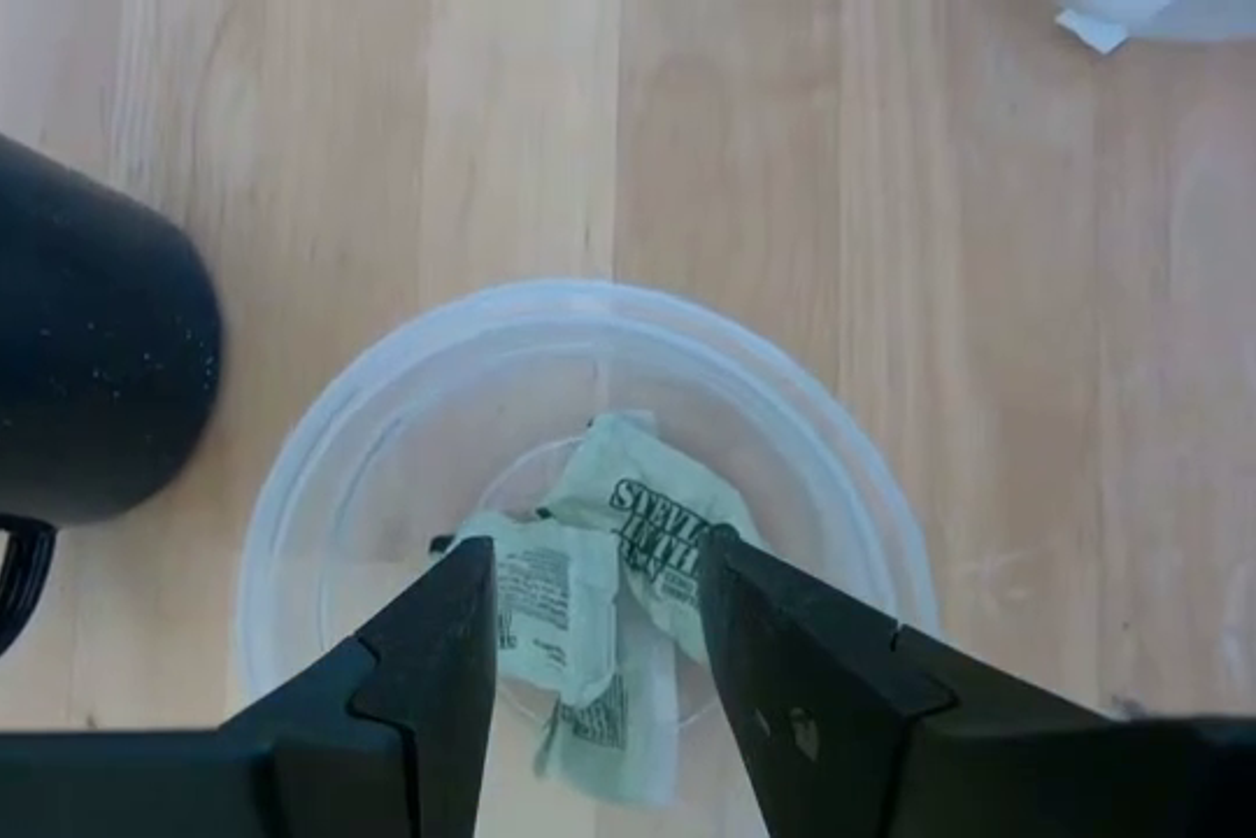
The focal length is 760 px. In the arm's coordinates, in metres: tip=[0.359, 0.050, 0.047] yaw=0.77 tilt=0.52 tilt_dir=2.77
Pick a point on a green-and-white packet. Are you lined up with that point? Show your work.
Green-and-white packet: at (638, 492)
Going straight down, the gripper lands at: (622, 549)
Error right in the picture: about 0.003 m
Error up in the picture: about 0.011 m
Picture right, in the arm's axes = (cos(yaw), sin(yaw)) = (cos(0.77), sin(0.77)) = (0.718, 0.696)
Picture up, in the arm's axes = (-sin(yaw), cos(yaw)) = (-0.696, 0.718)
Move = error right * picture right + error up * picture up = 0.003 * (0.718, 0.696) + 0.011 * (-0.696, 0.718) = (-0.006, 0.010) m
Target = tip + move = (0.359, 0.050) + (-0.006, 0.010) = (0.353, 0.060) m
Length of the move = sqrt((-0.006)^2 + 0.010^2) = 0.012 m
Lined up (within 0.02 m)? 0.012 < 0.02, so yes
